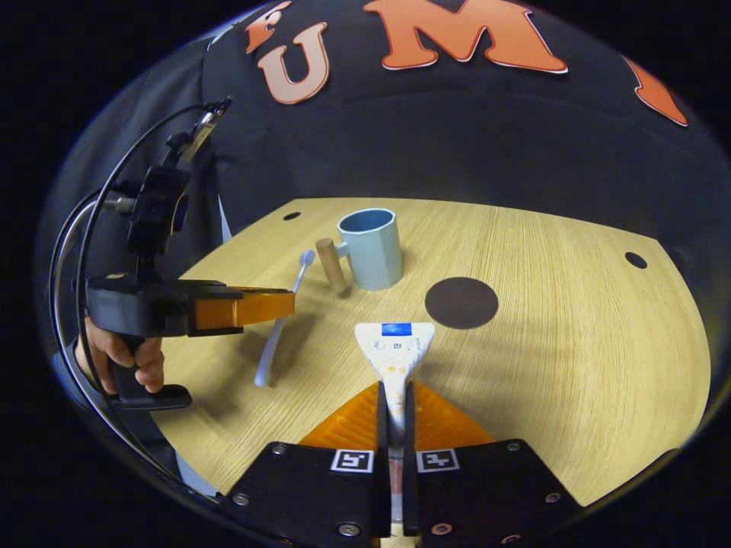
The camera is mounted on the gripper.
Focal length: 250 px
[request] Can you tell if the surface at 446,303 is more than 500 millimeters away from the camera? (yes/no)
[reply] no
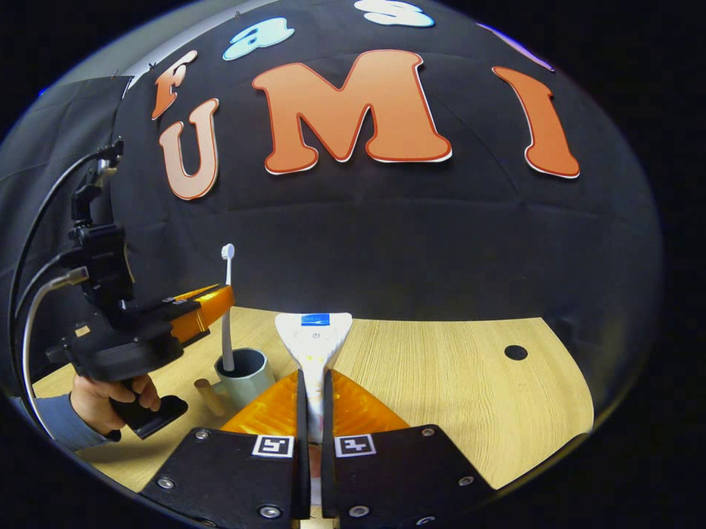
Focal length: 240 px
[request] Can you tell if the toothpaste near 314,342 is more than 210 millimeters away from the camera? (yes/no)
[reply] no
